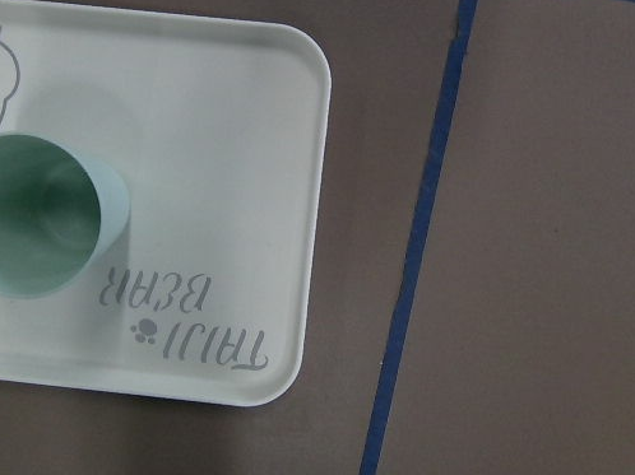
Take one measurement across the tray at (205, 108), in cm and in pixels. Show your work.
Physical span ~ 22.5 cm
Edge pixels: (65, 386), (101, 8)
Apparent span = sqrt((101 - 65)**2 + (386 - 8)**2) = 380 px
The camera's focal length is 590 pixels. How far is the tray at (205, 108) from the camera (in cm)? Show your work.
Distance = focal length * physical span / apparent span = 590 * 22.5 / 380 = 34.9 cm
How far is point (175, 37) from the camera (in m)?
0.342
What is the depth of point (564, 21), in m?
0.340
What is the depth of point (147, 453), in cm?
36.3
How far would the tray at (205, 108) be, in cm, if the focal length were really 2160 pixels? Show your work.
Distance = focal length * physical span / apparent span = 2160 * 22.5 / 380 = 127.9 cm
